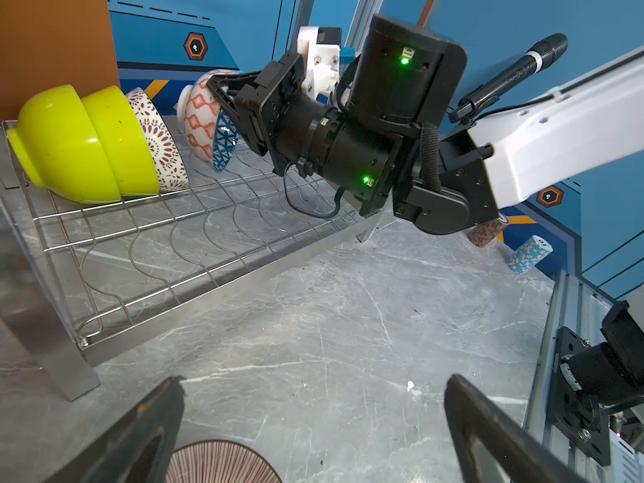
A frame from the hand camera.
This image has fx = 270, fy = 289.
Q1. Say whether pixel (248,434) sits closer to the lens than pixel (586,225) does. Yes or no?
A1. Yes

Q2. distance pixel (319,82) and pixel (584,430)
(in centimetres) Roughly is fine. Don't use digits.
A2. Fifty centimetres

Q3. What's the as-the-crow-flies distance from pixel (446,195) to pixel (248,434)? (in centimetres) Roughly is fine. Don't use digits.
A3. Twenty-five centimetres

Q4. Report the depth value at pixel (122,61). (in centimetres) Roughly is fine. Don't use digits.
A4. Forty-three centimetres

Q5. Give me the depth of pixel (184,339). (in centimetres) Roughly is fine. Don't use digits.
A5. Twenty-six centimetres

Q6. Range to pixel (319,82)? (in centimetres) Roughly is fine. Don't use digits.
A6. Twenty-eight centimetres

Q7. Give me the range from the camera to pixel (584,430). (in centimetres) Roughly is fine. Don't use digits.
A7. Thirty-five centimetres

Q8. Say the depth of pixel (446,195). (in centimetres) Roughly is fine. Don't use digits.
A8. Twenty-one centimetres

